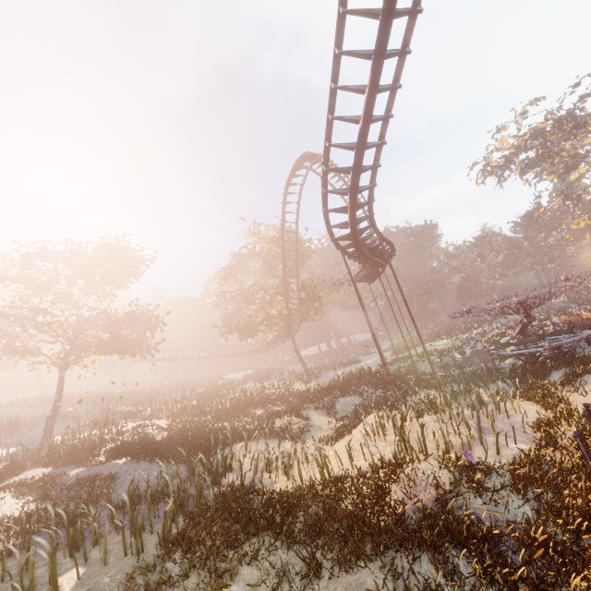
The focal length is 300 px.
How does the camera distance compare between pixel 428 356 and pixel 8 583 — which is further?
pixel 428 356

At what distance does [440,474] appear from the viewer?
786cm

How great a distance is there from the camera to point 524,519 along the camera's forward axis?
6.55m

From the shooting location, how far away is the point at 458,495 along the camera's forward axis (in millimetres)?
7082

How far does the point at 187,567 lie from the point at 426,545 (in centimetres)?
477

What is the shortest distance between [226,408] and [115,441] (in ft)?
27.3

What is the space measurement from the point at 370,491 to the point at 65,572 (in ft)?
25.3

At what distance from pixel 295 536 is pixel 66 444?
20.1m

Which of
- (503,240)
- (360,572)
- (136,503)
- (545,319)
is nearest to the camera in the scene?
(360,572)

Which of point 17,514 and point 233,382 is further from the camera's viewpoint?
point 233,382

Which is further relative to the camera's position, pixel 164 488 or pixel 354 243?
pixel 354 243

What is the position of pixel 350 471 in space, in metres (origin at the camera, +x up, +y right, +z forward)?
(-5.88, 1.84, 9.88)

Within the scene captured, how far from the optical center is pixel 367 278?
23266mm

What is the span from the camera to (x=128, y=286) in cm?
2694

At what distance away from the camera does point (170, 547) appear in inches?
275

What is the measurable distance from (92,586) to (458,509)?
8.14 m

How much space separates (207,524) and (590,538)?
8.31 meters

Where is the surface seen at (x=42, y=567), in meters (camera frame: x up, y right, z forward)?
(-6.88, -6.41, 7.48)

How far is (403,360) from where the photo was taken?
3127 cm

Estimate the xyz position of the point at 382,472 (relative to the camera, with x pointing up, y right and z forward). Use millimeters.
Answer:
(-5255, 2593, 8781)

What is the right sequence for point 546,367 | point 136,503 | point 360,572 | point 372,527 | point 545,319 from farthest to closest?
point 545,319 > point 546,367 > point 136,503 > point 372,527 > point 360,572

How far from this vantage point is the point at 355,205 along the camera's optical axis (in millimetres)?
12383

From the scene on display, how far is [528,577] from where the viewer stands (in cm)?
498
